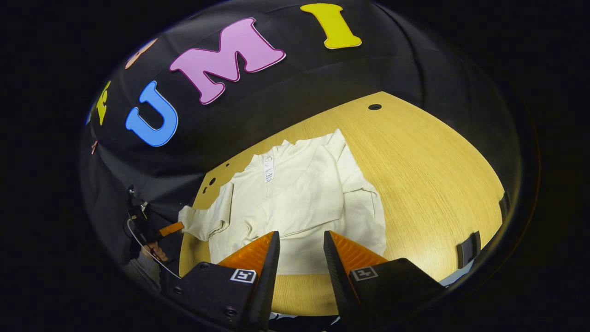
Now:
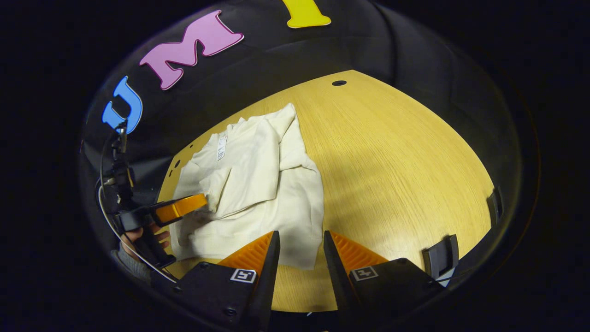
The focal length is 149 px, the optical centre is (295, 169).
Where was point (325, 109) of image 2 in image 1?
[369, 134]
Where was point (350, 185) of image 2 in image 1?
[403, 202]
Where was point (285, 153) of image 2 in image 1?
[344, 178]
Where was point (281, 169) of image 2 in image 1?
[344, 192]
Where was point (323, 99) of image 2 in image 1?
[365, 125]
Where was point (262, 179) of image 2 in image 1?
[329, 201]
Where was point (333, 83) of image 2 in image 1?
[369, 107]
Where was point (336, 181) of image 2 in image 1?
[393, 200]
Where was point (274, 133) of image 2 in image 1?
[333, 160]
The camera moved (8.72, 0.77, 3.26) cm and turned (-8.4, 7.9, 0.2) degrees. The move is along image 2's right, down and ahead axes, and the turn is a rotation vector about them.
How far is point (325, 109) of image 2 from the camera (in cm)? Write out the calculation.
In image 1: (369, 134)
Lens distortion: too large to triangulate
Depth: about 37.1 cm
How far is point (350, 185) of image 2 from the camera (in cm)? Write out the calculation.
In image 1: (403, 202)
Lens distortion: too large to triangulate
Depth: about 22.3 cm
